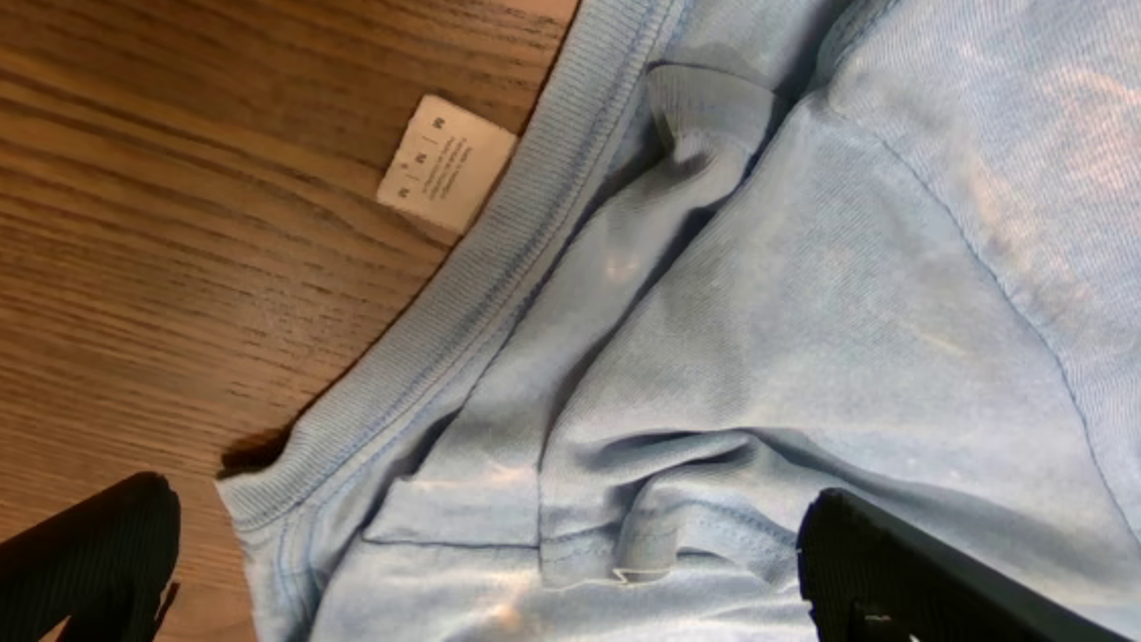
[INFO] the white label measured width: 2.2 cm.
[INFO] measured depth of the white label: 14.5 cm.
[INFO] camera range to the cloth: 14.6 cm.
